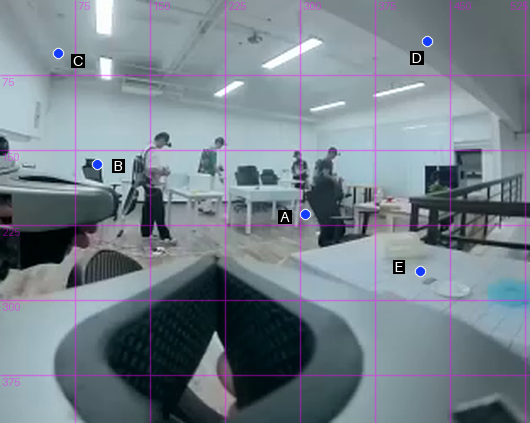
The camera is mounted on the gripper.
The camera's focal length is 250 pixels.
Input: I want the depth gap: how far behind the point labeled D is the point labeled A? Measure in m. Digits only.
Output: 4.54
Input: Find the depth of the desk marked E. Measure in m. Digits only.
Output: 1.18
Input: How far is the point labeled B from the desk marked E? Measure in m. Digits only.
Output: 4.90
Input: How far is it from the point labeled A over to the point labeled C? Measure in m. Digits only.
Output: 6.23
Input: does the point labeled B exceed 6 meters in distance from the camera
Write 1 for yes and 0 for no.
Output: 0
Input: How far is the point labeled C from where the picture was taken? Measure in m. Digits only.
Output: 3.10
